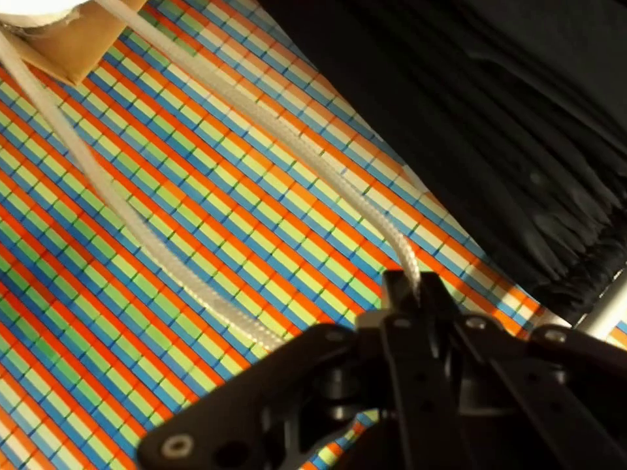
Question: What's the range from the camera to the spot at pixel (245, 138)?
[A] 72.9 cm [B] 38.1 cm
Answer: A

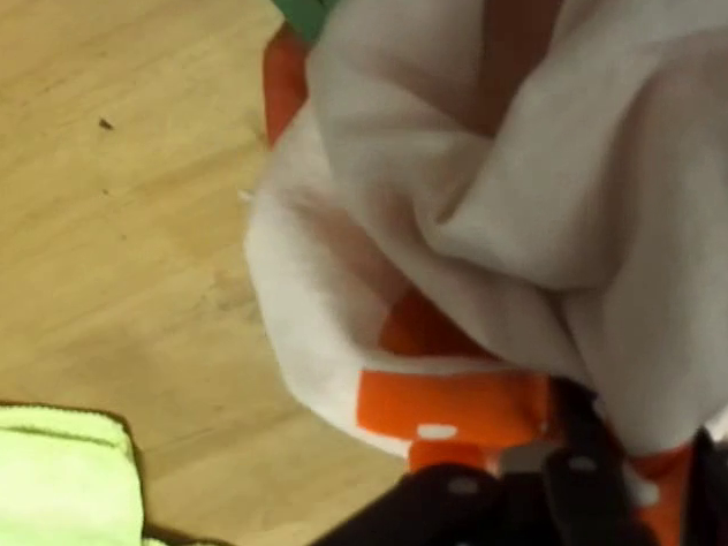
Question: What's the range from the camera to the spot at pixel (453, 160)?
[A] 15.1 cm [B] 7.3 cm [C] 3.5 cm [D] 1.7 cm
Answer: A

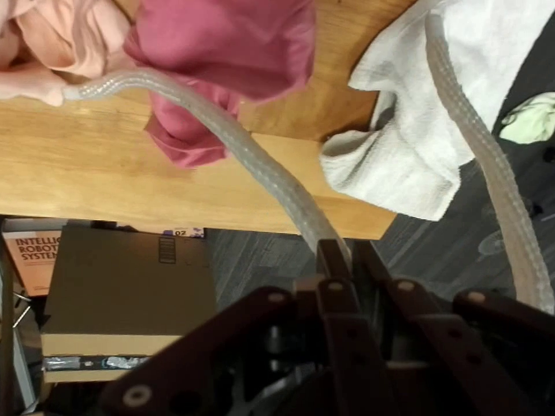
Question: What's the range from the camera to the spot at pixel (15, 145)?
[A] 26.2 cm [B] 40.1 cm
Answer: B

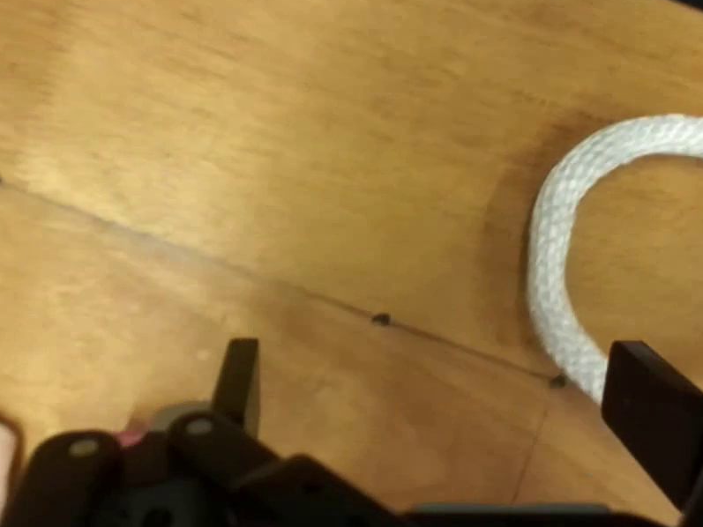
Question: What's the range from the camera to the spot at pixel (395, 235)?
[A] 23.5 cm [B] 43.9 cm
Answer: A

